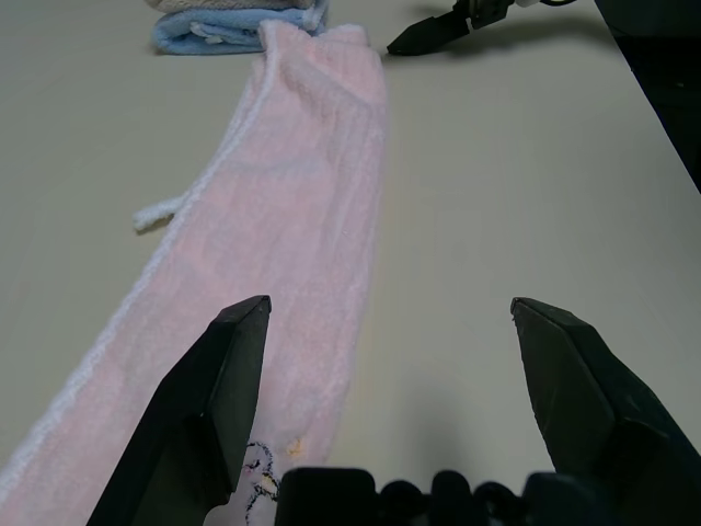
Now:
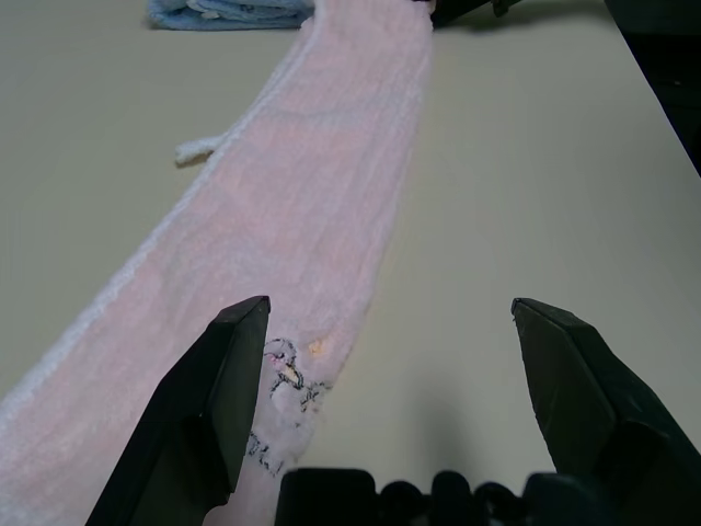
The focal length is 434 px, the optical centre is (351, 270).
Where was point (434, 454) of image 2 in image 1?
[433, 460]
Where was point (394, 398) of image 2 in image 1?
[394, 407]
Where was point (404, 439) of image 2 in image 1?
[404, 447]
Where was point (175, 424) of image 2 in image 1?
on the gripper
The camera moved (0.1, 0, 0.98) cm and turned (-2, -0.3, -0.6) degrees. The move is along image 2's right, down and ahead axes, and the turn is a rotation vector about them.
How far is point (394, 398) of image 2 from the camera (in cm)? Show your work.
In image 1: (394, 407)
Lens distortion: small
With the camera's turn undone = (394, 407) rotated by (2, 0.3, 0.6) degrees = (394, 391)
Parallax in y = 391 − 398 = -7 px, too small to triangulate
Depth ≈ 18.3 cm
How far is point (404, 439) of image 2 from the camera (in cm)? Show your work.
In image 1: (404, 447)
Lens distortion: small
With the camera's turn undone = (404, 447) rotated by (2, 0.3, 0.6) degrees = (404, 430)
Parallax in y = 430 − 439 = -9 px, too small to triangulate
Depth ≈ 17.2 cm
